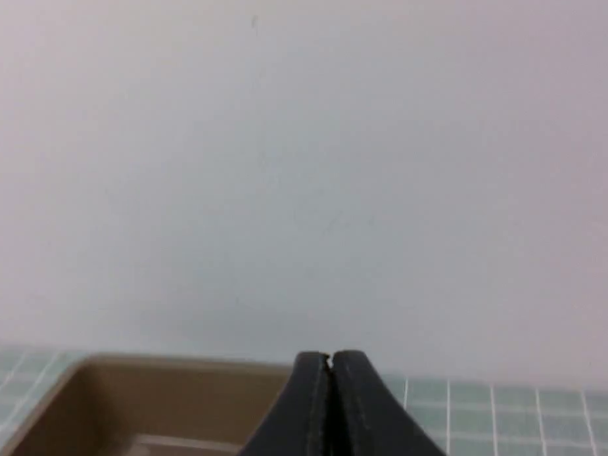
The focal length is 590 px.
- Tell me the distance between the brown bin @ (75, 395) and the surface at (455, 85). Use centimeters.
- roughly 50.5 cm
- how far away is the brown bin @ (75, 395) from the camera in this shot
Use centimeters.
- roughly 64.6 cm
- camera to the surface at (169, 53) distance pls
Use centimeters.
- roughly 58.5 cm
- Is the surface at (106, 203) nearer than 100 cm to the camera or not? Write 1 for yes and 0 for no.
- 1
